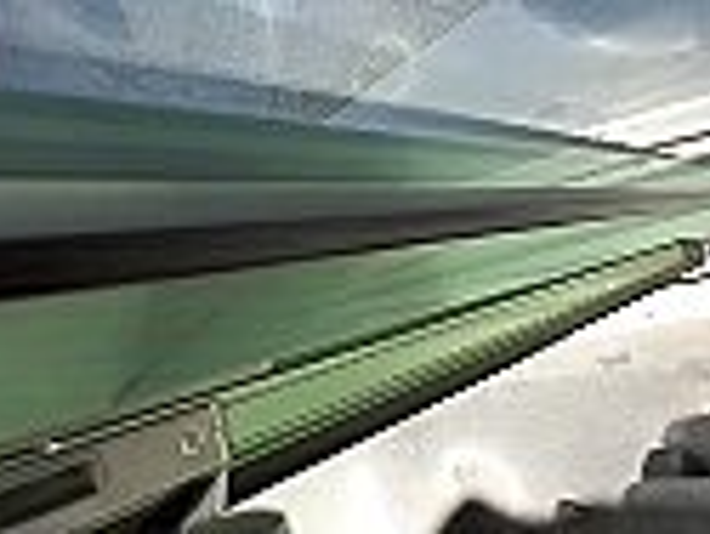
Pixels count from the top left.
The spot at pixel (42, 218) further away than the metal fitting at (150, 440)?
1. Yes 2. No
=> 2. No
